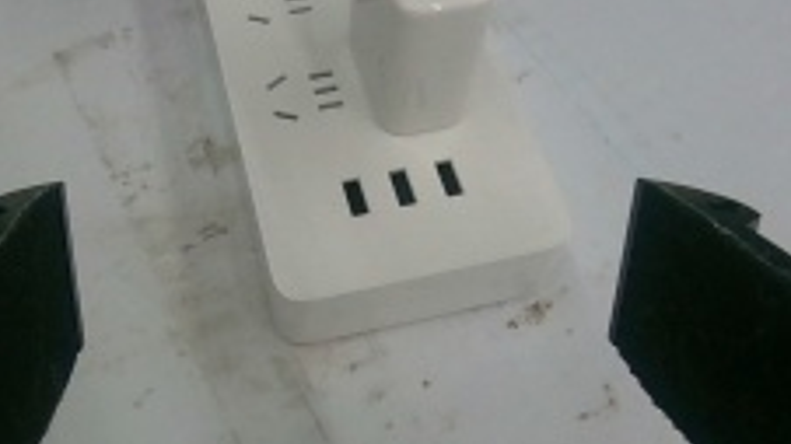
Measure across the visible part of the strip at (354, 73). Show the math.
Actual size: about 7.7 cm
Edges: (232, 101), (485, 44)
Size in pixels = sqrt((485 - 232)^2 + (101 - 44)^2) = 259 px
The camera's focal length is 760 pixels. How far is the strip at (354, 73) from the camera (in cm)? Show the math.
Distance from the camera = focal length * actual size / size in pixels = 760 * 7.7 / 259 = 22.6 cm
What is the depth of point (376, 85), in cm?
21.9
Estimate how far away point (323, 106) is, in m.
0.231
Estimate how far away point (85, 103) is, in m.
0.273
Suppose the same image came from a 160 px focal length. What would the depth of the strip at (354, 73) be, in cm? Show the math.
Distance from the camera = focal length * actual size / size in pixels = 160 * 7.7 / 259 = 4.8 cm
